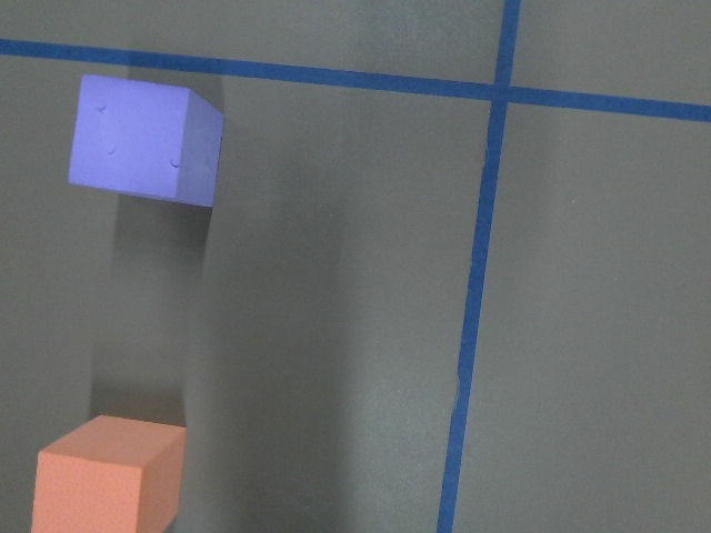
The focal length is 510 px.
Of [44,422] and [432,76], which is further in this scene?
[44,422]

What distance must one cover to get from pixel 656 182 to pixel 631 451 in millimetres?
174

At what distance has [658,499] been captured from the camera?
1.087 feet

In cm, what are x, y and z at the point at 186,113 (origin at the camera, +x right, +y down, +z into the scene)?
(-9.2, -8.2, 27.7)

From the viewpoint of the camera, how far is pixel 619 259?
0.33m

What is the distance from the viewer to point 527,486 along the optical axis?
336 mm

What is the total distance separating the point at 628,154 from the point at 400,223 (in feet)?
0.49

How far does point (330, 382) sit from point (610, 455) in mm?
188

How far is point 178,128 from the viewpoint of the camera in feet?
0.91

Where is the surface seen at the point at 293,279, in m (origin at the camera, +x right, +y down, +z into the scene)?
(-0.041, 0.010, 0.339)

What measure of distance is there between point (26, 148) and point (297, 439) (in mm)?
269

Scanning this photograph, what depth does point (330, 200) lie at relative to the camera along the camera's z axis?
13.22 inches

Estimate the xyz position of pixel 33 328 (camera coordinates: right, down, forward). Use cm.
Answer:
(-22.0, 4.4, 35.0)

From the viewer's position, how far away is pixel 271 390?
0.34 meters

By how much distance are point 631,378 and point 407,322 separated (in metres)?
0.15

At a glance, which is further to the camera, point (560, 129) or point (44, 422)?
point (44, 422)

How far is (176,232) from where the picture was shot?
1.123 feet

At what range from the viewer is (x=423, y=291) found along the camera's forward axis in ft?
1.10

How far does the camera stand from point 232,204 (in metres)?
0.34

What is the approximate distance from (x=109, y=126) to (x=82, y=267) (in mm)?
114
